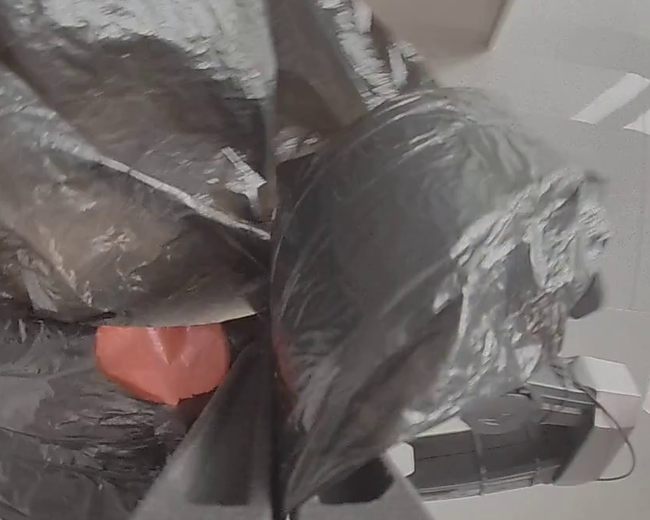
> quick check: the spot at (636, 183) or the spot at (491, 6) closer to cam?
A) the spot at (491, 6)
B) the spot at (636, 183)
A
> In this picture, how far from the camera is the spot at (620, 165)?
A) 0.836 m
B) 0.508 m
A
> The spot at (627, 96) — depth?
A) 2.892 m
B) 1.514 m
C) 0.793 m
C
